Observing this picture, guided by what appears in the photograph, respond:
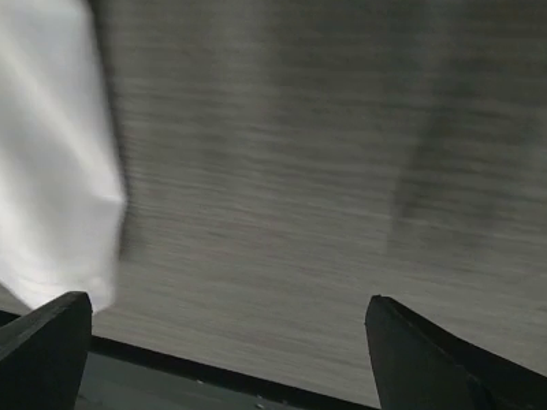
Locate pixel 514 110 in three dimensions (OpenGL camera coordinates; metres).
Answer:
(0.052, 0.020, -0.121)

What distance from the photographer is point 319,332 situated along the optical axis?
203 mm

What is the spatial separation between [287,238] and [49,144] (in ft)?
0.25

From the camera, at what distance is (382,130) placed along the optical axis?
13.4 cm

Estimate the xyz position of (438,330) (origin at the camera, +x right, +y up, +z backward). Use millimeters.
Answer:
(35, -27, -116)

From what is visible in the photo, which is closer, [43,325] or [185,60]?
[43,325]

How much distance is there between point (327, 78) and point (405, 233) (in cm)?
5.2

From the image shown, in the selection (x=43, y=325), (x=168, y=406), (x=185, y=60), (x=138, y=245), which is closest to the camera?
(x=43, y=325)

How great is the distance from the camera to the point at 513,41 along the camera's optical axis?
112 millimetres

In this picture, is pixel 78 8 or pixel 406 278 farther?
pixel 406 278

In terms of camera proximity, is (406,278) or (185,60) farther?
(406,278)

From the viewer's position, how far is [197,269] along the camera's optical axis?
0.650 feet

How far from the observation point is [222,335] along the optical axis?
0.23 meters

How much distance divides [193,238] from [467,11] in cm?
11.2

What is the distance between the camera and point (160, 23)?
131 millimetres

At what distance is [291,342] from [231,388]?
64mm

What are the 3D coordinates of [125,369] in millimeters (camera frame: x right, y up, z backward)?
(-81, -89, -281)

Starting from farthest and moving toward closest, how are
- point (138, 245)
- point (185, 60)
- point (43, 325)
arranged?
point (138, 245), point (185, 60), point (43, 325)

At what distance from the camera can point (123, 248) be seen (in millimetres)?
202

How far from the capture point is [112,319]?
246 mm

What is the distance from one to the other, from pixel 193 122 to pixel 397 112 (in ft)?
0.18

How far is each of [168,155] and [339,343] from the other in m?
0.10

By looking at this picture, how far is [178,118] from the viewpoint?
0.15m
